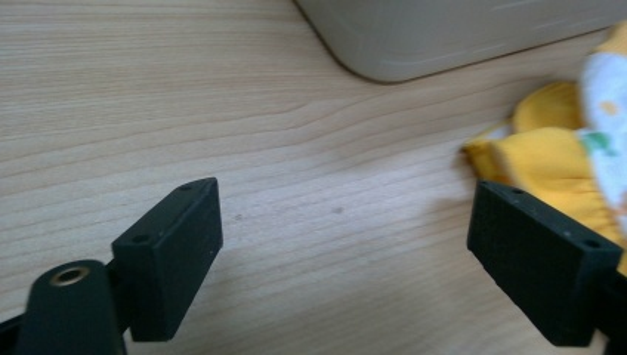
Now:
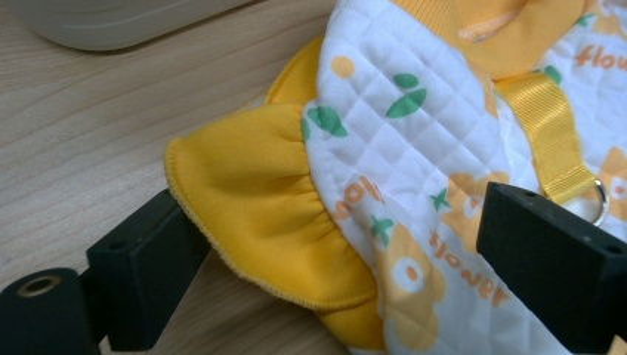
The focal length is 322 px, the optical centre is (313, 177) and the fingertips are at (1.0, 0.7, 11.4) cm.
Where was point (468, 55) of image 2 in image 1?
out of view
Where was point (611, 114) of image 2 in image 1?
out of view
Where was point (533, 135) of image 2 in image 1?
out of view
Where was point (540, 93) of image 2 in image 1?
out of view
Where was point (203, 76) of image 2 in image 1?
[448, 108]
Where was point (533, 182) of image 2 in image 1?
out of view
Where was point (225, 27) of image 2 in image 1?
[457, 77]
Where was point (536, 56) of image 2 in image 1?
out of view
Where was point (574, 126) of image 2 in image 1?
out of view
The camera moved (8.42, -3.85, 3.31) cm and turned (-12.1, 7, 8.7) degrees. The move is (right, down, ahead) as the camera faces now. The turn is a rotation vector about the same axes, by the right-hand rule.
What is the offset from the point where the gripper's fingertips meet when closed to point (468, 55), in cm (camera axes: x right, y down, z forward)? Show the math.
Same point in image 1: out of view, so can't triangulate
Estimated depth ≈ 12.2 cm
Right of the camera = (x - centre x) · depth / focal length = (468 - 313) · 12.2 / 322 = 5.9 cm
Down from the camera = (y - centre y) · depth / focal length = (55 - 177) · 12.2 / 322 = -4.6 cm
Offset = (right, down, depth) - fingertips = (5.9, -4.6, 12.2) - (1.0, 0.7, 11.4) = (4.9, -5.3, 0.8) cm
Between the fingers? no
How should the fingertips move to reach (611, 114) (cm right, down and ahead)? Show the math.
Same point in image 1: out of view, so can't triangulate
Estimated depth ≈ 14.1 cm
Right of the camera ≈ 13.2 cm
Down from the camera ≈ -2.8 cm
Offset = (right, down, depth) - fingertips = (13.2, -2.8, 14.1) - (1.0, 0.7, 11.4) = (12.2, -3.5, 2.7) cm
Between the fingers? no
